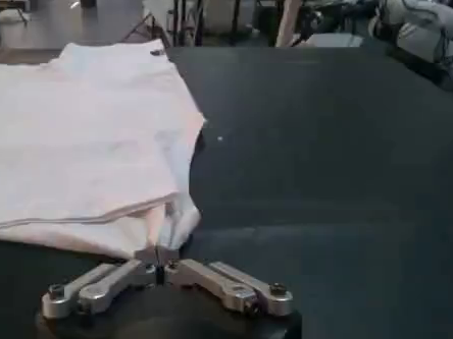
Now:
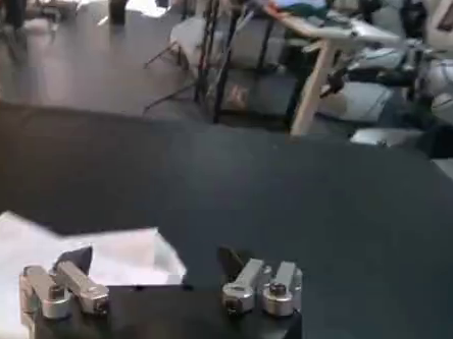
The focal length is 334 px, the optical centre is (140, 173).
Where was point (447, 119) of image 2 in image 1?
[409, 50]
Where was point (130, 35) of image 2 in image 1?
[102, 14]
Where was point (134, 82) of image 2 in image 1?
hidden
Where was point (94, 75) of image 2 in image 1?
hidden
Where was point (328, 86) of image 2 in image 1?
[298, 34]
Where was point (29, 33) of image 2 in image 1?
[1, 23]
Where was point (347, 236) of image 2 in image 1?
[302, 104]
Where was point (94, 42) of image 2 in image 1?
[67, 25]
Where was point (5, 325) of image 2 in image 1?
[4, 180]
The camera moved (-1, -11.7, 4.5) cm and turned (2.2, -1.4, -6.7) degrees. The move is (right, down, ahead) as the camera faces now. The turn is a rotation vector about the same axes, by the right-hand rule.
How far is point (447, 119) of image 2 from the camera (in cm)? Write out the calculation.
Match in image 1: (409, 50)
Lens distortion: too large to triangulate
Estimated depth ≈ 148.3 cm
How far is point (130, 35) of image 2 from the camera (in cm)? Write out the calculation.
Match in image 1: (102, 14)
Lens distortion: small
Corrected for the turn = (102, 14) rotated by (-2.2, 1.4, 6.7) degrees = (129, 27)
Shift in y = 27 − 35 = -8 px, too small to triangulate
Estimated depth ≈ 444.5 cm
